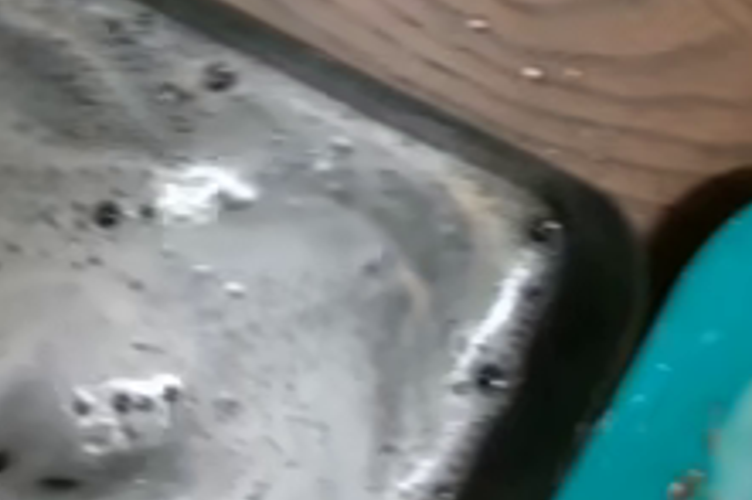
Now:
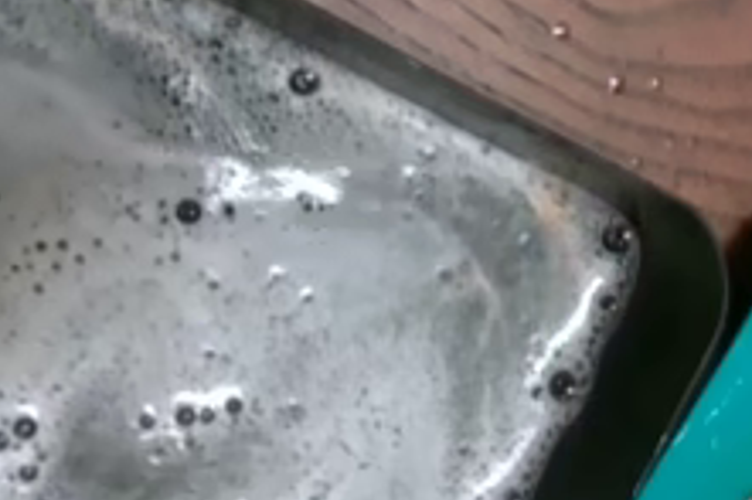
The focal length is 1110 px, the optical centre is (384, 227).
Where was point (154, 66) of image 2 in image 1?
[60, 64]
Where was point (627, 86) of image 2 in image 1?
[547, 77]
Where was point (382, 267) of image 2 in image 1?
[307, 261]
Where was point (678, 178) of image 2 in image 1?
[598, 166]
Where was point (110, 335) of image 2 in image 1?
[30, 333]
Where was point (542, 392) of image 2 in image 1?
[467, 387]
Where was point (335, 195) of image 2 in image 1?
[254, 192]
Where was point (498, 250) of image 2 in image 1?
[421, 242]
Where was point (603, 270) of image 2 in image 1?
[529, 261]
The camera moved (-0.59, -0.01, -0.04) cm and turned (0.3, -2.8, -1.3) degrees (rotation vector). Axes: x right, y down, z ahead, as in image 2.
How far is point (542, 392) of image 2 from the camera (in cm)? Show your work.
Match in image 1: (467, 387)
Lens distortion: small
Without the rotation = (467, 387) rotated by (-0.3, 2.8, 1.3) degrees = (518, 396)
Parallax in x = 518 - 542 = -24 px
Pixels from centre = 518 - 384 = 134 px
Depth = (focal length · move right - pixels from centre · move ahead) / parallax = (1110 · (-0.59) - 134 · (-0.04)) / (-24) = (-654.9 - (-5.36)) / (-24) = -649.54 / (-24) = 27.1 cm
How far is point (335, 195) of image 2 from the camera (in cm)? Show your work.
Match in image 1: (254, 192)
Lens distortion: small
Without the rotation = (254, 192) rotated by (-0.3, 2.8, 1.3) degrees = (309, 196)
Parallax in x = 309 - 335 = -26 px
Pixels from centre = 309 - 384 = -75 px
Depth = (focal length · move right - pixels from centre · move ahead) / parallax = (1110 · (-0.59) - (-75) · (-0.04)) / (-26) = (-654.9 - 3) / (-26) = -657.9 / (-26) = 25.3 cm
